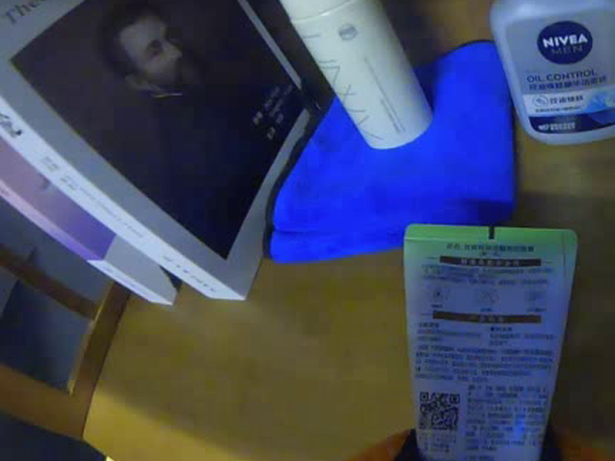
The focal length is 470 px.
distance from the folded blue cloth located at column 420, row 175 to pixel column 592, row 61 is roughly 10.2 cm
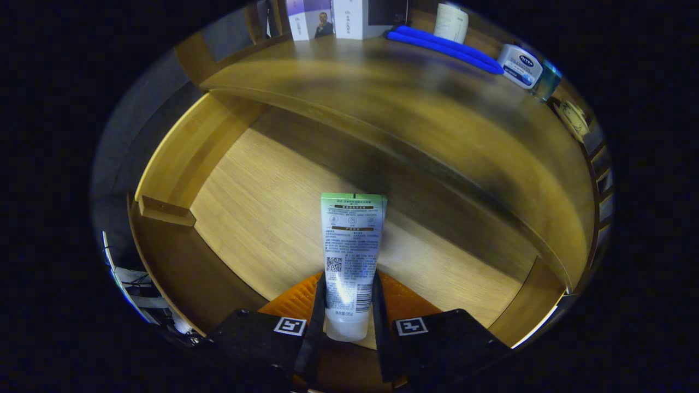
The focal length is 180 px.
distance from pixel column 347, row 202 to the white-and-green plastic tube located at column 352, row 246 is roughly 3.2 cm
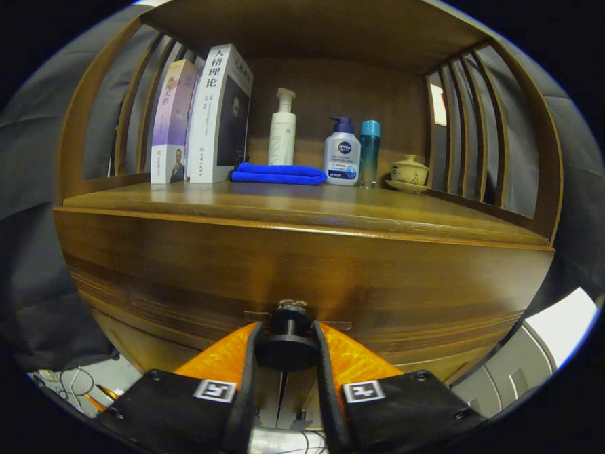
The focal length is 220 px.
distance from the drawer located at column 287, row 270 to pixel column 379, row 252 is roughly 5.5 cm
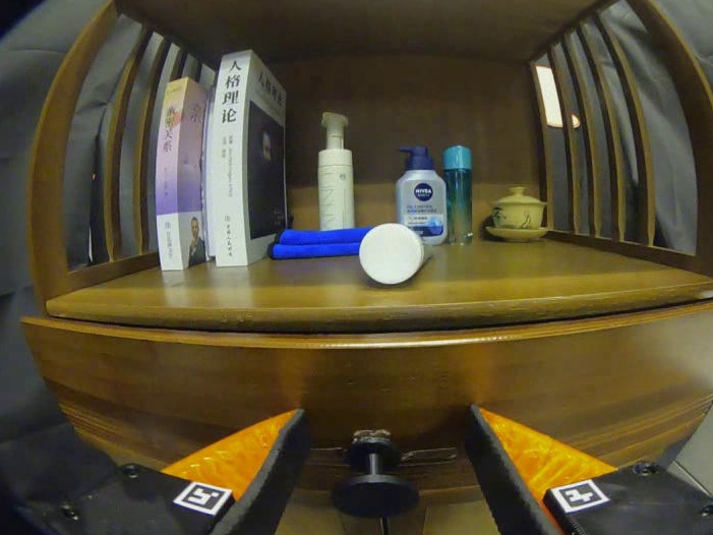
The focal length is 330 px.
distance from the teal bottle located at column 459, row 194 to the drawer located at column 191, row 394 is roughly 36.6 cm
